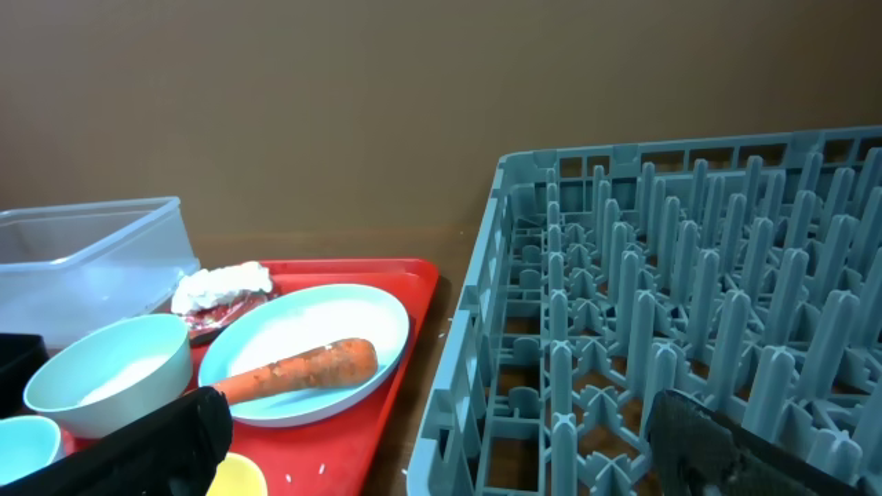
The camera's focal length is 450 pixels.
Prompt: In this wrist-camera shot, is the light-blue bowl at 32,447 to the right or the left of the red tray at 335,442?
Response: left

Prompt: As pictured, are the gripper fingers to the left or the right of the plate at 332,312?
Response: right

Prompt: Quick one: is the red tray at 335,442 farther from the lens than the plate at 332,312, or closer?
Response: closer

Prompt: If the robot picked up the plate at 332,312, which way would it have to carry it in the image to reach the red tray at 335,442, down or up?
Response: down

